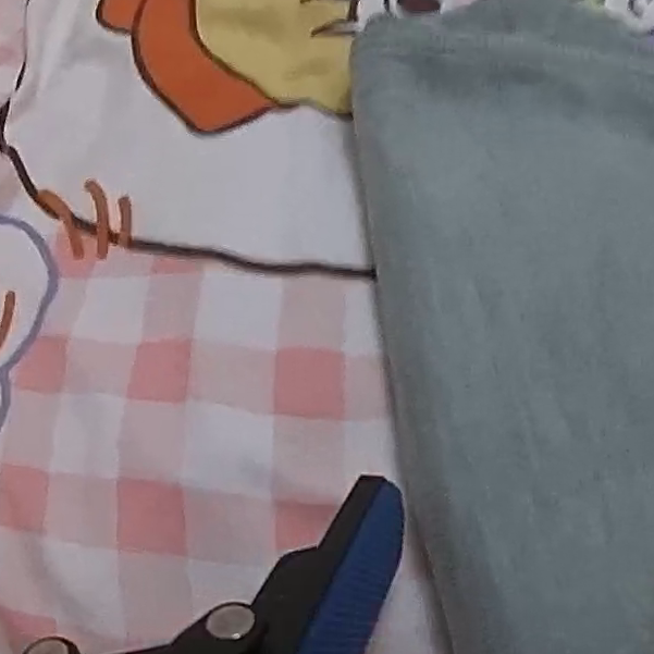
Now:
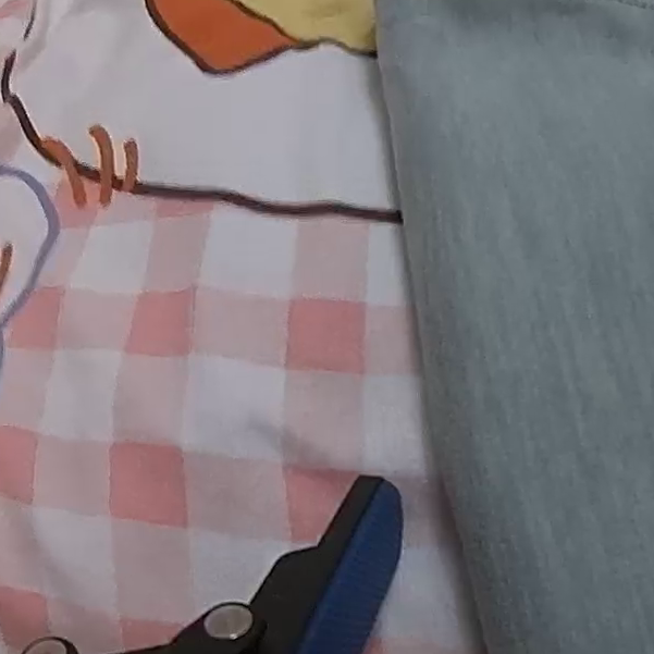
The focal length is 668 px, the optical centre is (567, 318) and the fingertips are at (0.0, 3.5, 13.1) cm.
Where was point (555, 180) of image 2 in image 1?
[517, 241]
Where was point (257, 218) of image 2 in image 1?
[245, 275]
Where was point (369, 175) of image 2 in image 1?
[347, 235]
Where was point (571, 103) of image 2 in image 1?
[532, 168]
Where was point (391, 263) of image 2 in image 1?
[367, 319]
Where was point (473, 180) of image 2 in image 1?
[441, 243]
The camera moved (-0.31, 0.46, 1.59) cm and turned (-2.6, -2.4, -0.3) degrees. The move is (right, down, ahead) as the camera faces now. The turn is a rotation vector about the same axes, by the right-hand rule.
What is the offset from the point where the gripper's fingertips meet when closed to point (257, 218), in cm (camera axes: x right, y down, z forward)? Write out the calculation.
Match in image 1: (245, 275)
Lens distortion: too large to triangulate
Depth ~ 13.7 cm
Right of the camera ~ -6.9 cm
Down from the camera ~ -2.3 cm
Offset = (right, down, depth) - fingertips = (-6.9, -2.3, 13.7) - (0.0, 3.5, 13.1) = (-6.9, -5.8, 0.6) cm
Would the fingertips close on that exact spot? no
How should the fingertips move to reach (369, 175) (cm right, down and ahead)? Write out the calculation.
Match in image 1: (347, 235)
Lens distortion: too large to triangulate
Depth ~ 14.7 cm
Right of the camera ~ -4.6 cm
Down from the camera ~ -3.3 cm
Offset = (right, down, depth) - fingertips = (-4.6, -3.3, 14.7) - (0.0, 3.5, 13.1) = (-4.6, -6.8, 1.6) cm
Would the fingertips close on that exact spot? no
